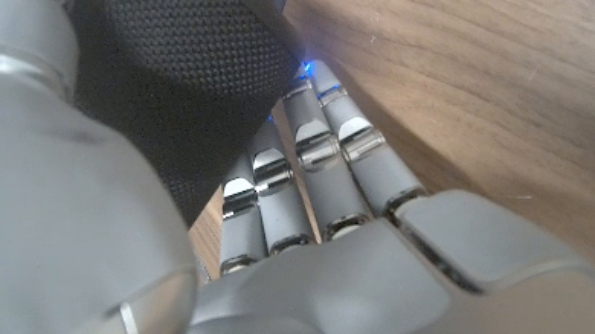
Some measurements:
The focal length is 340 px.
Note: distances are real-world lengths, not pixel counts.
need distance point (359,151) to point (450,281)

~5.2 cm.

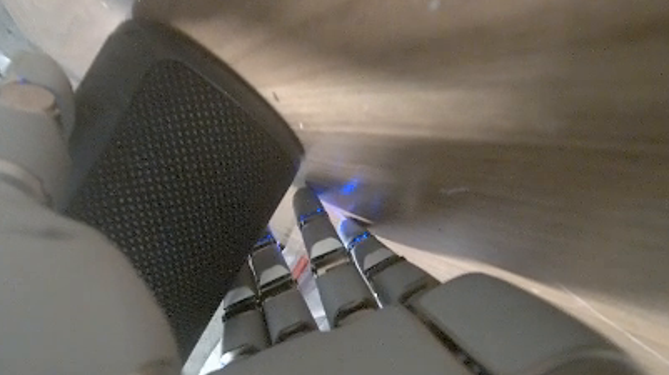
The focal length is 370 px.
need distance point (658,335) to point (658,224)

~5.6 cm.

